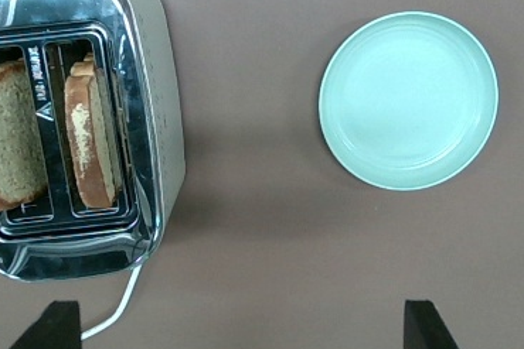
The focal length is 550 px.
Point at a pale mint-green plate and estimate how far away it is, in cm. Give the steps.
Location: (408, 95)
Edges: (319, 101), (497, 101)
Span in pixels = 497 - 319 = 178 px
True span ≈ 19.9 cm
Distance = focal length · true span / span in pixels = 550 · 19.9 / 178 = 61.5 cm
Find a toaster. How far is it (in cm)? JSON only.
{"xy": [43, 14], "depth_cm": 40.1}
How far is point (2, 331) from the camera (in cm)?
64.1
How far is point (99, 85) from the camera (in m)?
0.413
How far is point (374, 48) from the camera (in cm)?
59.9
